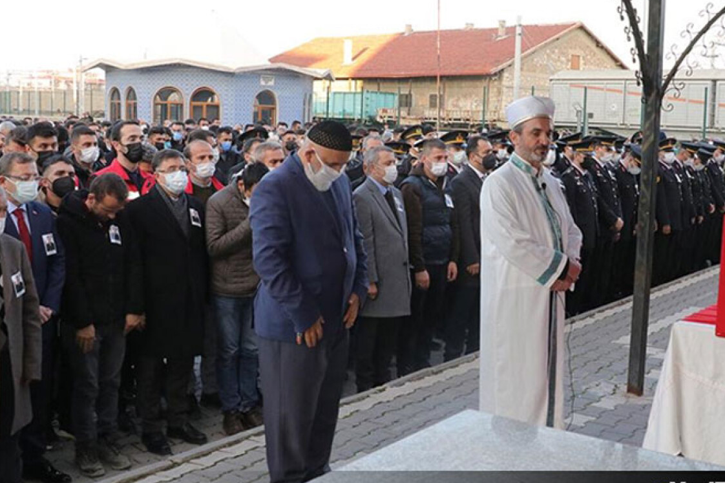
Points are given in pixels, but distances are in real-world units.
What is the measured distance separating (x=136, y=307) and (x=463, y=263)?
3.56 meters

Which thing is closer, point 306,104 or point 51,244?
point 51,244

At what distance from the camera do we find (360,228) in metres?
7.15

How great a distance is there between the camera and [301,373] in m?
4.38

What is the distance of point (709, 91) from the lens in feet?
95.5

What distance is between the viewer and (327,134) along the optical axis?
4.38 meters

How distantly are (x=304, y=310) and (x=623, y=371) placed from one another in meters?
4.12

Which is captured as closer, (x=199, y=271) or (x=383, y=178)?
(x=199, y=271)

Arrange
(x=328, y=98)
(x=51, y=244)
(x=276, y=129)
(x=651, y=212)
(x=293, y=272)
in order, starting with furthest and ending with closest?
(x=328, y=98) > (x=276, y=129) > (x=651, y=212) > (x=51, y=244) > (x=293, y=272)

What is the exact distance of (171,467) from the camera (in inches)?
207

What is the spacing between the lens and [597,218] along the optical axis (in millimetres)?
10485

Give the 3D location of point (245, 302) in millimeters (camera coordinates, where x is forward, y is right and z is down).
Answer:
(6396, -856, 450)

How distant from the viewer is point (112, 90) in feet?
120

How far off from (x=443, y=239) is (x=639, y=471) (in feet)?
20.0

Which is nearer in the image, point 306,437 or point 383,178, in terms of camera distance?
point 306,437

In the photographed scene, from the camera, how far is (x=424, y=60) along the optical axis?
1857 inches

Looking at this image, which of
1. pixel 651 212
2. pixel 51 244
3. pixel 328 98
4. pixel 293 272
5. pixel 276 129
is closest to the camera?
pixel 293 272

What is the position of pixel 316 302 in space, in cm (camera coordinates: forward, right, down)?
(435, -23, 30)

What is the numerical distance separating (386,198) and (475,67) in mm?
37655

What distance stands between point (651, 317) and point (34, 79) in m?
48.7

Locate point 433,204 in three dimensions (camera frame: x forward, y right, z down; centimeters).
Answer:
(796, 65, -34)

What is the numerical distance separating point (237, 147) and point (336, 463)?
9383 mm

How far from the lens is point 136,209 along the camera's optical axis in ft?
19.4
